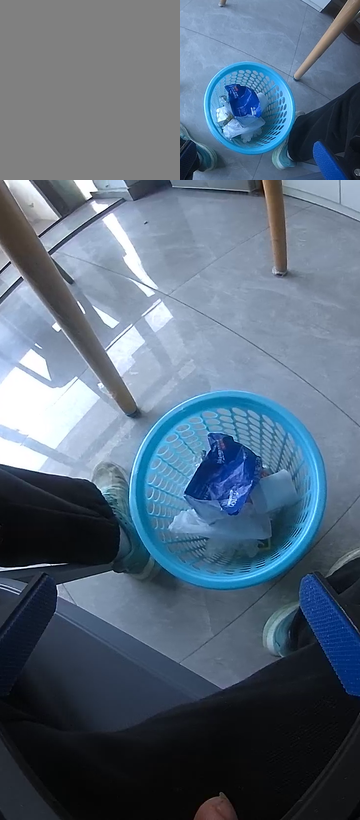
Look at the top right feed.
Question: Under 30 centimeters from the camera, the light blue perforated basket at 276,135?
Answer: No

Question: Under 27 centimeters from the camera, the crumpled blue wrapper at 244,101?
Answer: No

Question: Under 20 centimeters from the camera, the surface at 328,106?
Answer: No

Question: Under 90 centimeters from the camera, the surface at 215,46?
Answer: Yes

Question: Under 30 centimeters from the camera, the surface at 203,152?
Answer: No

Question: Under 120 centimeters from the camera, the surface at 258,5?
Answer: Yes

